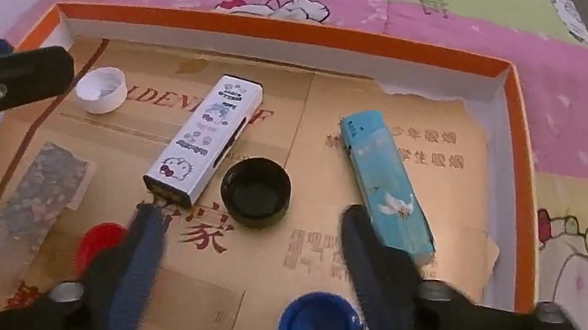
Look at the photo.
<question>If fog creeps into the image from the top edge, which of the blue cap near [318, 327] or the teal lighter is swallowed first? Format: JSON</question>
<answer>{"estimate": "the teal lighter"}</answer>
<question>Someone told to hand over the right one of the teal lighter and the black cap near [256, 191], as seen in this photo, gives the teal lighter. Was that wrong? Format: JSON</question>
<answer>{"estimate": "no"}</answer>
<question>Sorting the blue cap near [318, 327] and the teal lighter by pixel row counted from the top, smallest first, which ends up first in the list: the blue cap near [318, 327] or the teal lighter? Format: JSON</question>
<answer>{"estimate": "the teal lighter"}</answer>
<question>Which side of the teal lighter do I nudge, left or right, so it ends up farther from the middle of the image? Format: JSON</question>
<answer>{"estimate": "left"}</answer>
